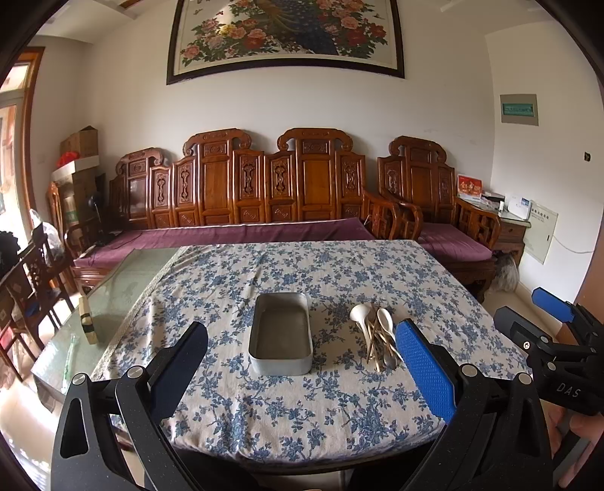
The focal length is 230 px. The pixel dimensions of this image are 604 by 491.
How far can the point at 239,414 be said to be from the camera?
12.85 inches

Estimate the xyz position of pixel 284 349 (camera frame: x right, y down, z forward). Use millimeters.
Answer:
(-38, 200, 474)

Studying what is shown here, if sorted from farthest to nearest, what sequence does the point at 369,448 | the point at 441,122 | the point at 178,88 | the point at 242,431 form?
1. the point at 441,122
2. the point at 178,88
3. the point at 242,431
4. the point at 369,448

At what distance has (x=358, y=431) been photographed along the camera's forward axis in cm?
29.8

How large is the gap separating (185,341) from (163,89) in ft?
6.661

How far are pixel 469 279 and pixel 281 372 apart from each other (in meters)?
1.299

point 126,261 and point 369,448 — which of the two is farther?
point 126,261

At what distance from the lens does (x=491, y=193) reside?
4.965ft

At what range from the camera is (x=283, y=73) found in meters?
1.263

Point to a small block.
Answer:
[87, 324]

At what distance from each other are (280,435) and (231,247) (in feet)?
2.497

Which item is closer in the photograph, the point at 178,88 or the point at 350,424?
the point at 350,424

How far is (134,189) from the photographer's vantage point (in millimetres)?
1473

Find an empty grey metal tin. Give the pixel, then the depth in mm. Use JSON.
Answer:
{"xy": [281, 332], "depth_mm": 519}

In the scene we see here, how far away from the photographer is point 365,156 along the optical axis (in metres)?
1.544

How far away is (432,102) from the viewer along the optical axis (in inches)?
52.54

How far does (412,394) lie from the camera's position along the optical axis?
0.352 metres

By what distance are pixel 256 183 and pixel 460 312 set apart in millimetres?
1410

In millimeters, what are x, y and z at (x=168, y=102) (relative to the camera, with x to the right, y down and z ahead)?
(-1029, -1193, 1270)
